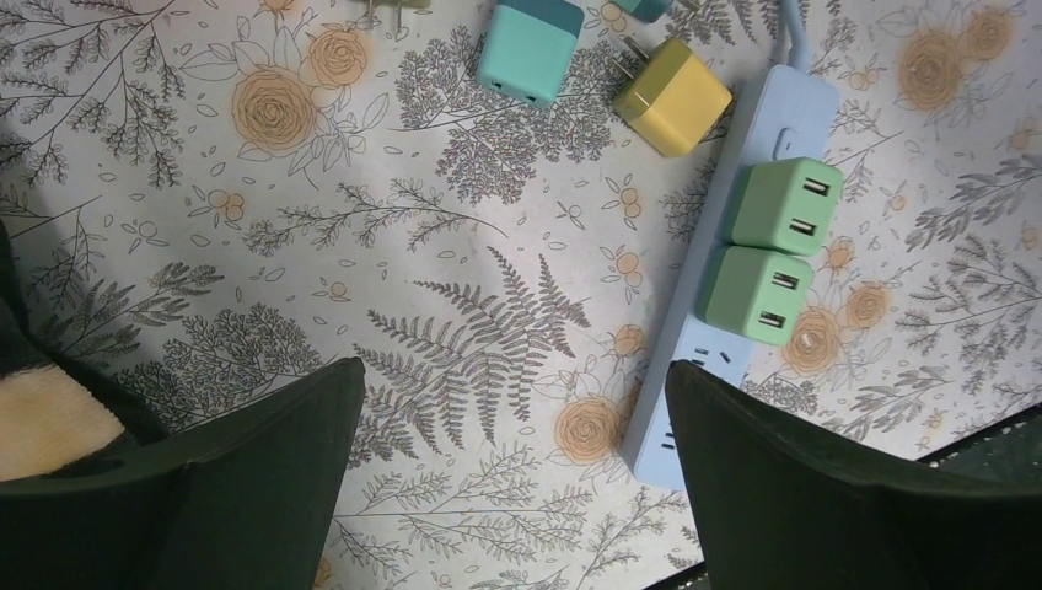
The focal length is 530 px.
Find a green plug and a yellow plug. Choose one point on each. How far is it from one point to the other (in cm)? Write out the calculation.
Green plug: pixel (790, 189), depth ≈ 22.6 cm
Yellow plug: pixel (675, 98), depth ≈ 26.0 cm
Difference across the image ≈ 6.6 cm
Depth difference = 26.0 - 22.6 = 3.4 cm
Total distance = sqrt(difference across the image^2 + depth difference^2) = sqrt(6.6^2 + 3.4^2) = 7.4 cm
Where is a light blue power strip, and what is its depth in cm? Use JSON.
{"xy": [787, 107], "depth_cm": 26.7}
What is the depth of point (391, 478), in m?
0.29
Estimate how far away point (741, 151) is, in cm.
26.9
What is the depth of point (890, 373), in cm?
33.3
